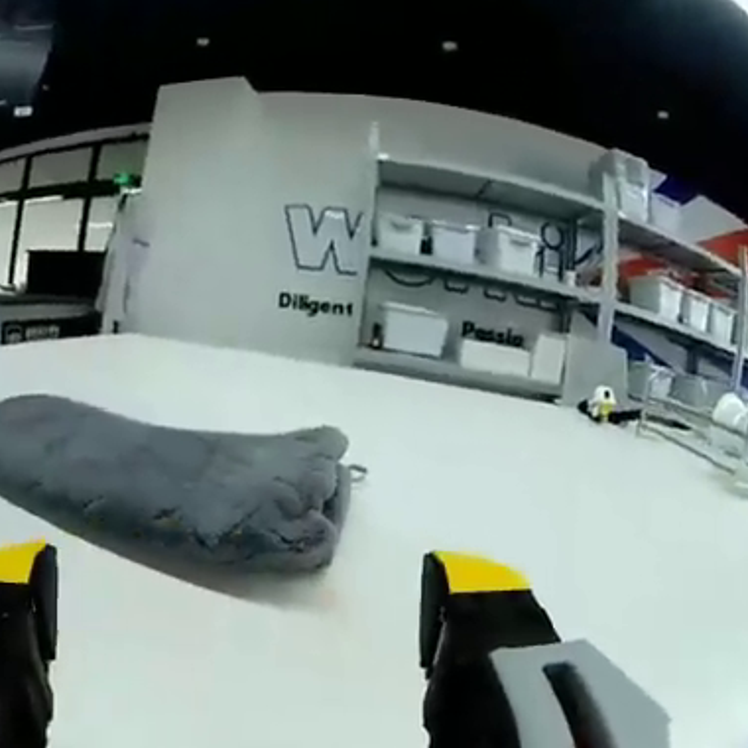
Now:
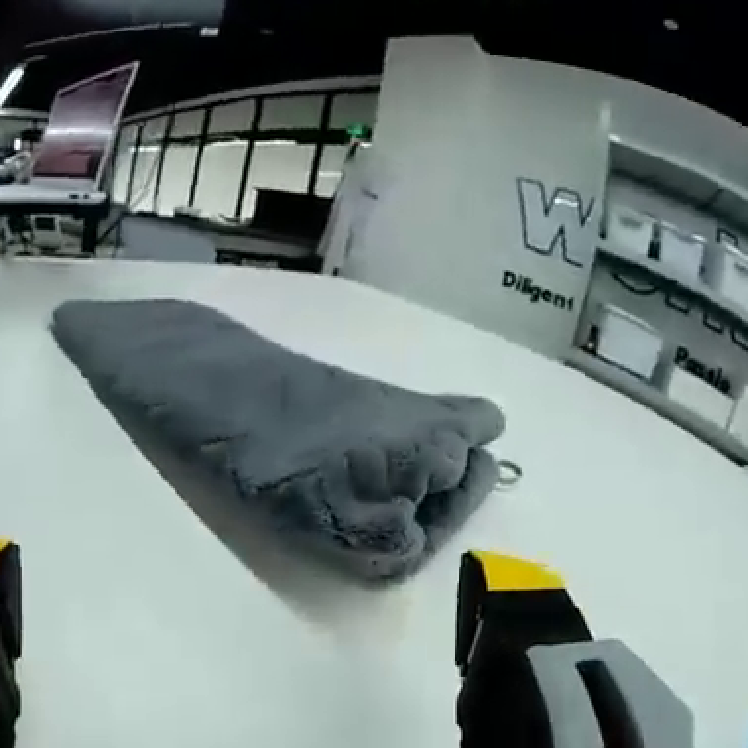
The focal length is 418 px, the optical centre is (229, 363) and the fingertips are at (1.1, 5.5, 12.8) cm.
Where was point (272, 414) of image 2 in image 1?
[189, 484]
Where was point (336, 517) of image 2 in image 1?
[282, 536]
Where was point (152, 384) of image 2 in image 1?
[75, 483]
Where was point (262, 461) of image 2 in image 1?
[211, 519]
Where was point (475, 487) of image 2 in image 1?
[343, 490]
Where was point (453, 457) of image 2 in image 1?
[330, 475]
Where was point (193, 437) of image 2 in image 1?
[140, 518]
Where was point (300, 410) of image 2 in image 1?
[206, 475]
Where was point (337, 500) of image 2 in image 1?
[277, 525]
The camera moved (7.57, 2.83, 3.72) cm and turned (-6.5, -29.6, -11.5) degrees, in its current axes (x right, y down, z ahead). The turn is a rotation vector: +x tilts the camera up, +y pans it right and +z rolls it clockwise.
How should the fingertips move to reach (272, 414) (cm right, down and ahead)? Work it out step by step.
In image 1: (189, 484)
Lens distortion: small
Without the rotation = (189, 484) rotated by (6.5, 29.6, 11.5) degrees = (392, 452)
Shift in x = 392 - 272 = 120 px
Pixels from centre = 392 - 229 = 163 px
Depth = (focal length · move right - pixels from centre · move ahead) / shift = (418 · 7.57 - 163 · 3.72) / 120 = (3164.26 - 606.36) / 120 = 2557.9 / 120 = 21.3 cm
Right of the camera = (x - centre x) · depth / focal length = (272 - 229) · 21.3 / 418 = 2.2 cm
Down from the camera = (y - centre y) · depth / focal length = (414 - 363) · 21.3 / 418 = 2.6 cm
Offset = (right, down, depth) - fingertips = (2.2, 2.6, 21.3) - (1.1, 5.5, 12.8) = (1.1, -2.9, 8.5) cm
Is that point where the fingertips would close? no
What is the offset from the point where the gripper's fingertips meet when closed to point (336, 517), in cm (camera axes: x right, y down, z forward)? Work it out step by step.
In image 1: (282, 536)
Lens distortion: small
Without the rotation = (282, 536) rotated by (6.5, 29.6, 11.5) degrees = (490, 543)
Shift in x = 490 - 336 = 154 px
Pixels from centre = 490 - 229 = 261 px
Depth = (focal length · move right - pixels from centre · move ahead) / shift = (418 · 7.57 - 261 · 3.72) / 154 = (3164.26 - 970.92) / 154 = 2193.34 / 154 = 14.2 cm
Right of the camera ≈ 3.9 cm
Down from the camera ≈ 5.6 cm
Offset = (right, down, depth) - fingertips = (3.9, 5.6, 14.2) - (1.1, 5.5, 12.8) = (2.8, 0.1, 1.4) cm
Is that point where the fingertips would close? maybe
